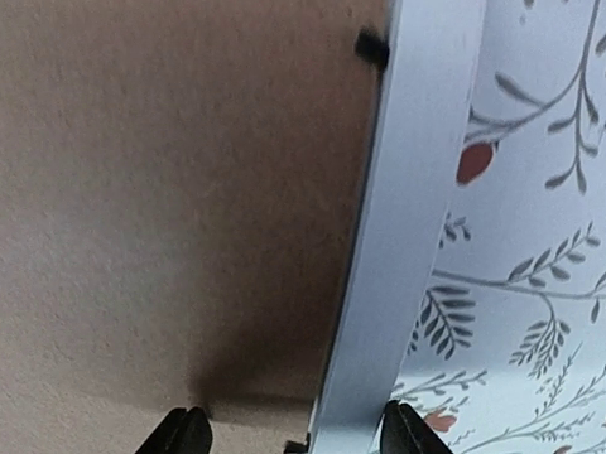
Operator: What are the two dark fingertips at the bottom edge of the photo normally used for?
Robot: They are normally used for gripping and holding objects.
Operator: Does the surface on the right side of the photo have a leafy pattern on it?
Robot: Yes, it does.
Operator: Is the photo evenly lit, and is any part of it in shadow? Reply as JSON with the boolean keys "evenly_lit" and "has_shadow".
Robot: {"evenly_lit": false, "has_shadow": true}
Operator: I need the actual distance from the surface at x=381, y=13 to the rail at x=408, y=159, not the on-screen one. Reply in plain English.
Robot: The surface at x=381, y=13 and the rail at x=408, y=159 are 28 mm apart.
